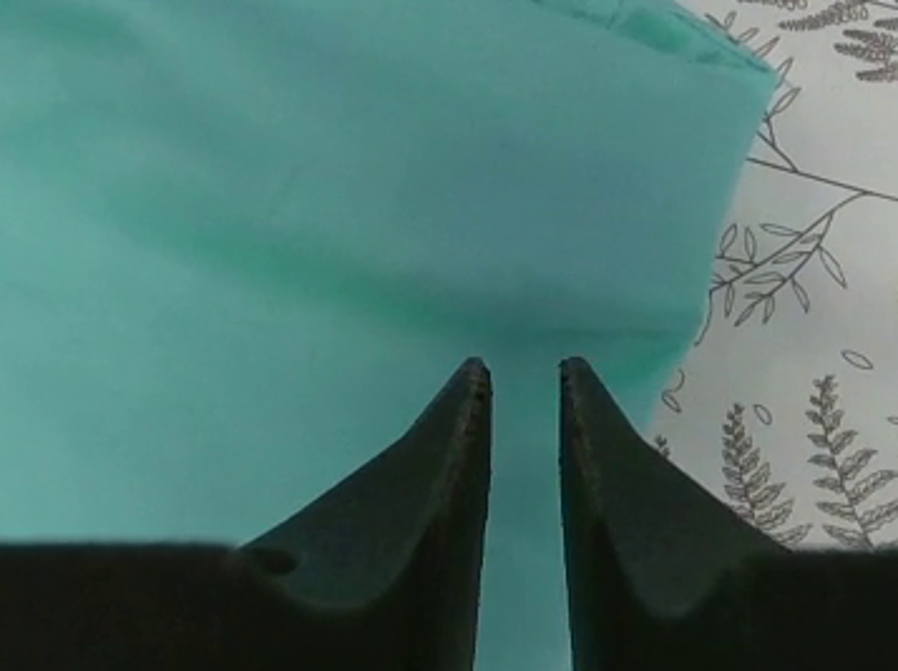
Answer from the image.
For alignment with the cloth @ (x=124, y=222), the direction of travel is left.
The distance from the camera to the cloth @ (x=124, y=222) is 20 cm.
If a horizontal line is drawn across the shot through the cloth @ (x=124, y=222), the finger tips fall below it.
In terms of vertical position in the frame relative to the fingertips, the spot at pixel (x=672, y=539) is further down.
